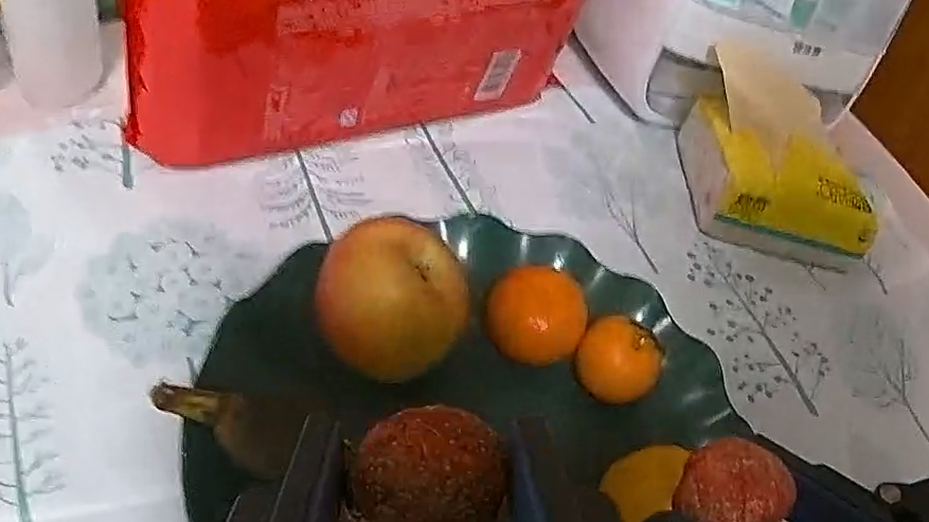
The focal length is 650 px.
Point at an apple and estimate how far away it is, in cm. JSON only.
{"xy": [390, 299], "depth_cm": 23.9}
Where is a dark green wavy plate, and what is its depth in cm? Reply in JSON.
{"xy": [250, 328], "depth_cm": 25.8}
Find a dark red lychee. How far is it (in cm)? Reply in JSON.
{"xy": [427, 492], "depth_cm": 10.5}
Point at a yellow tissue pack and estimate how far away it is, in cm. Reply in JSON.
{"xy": [780, 180], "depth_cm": 36.1}
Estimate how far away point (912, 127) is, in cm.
140.8
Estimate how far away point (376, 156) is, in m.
0.381
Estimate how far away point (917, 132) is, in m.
1.389
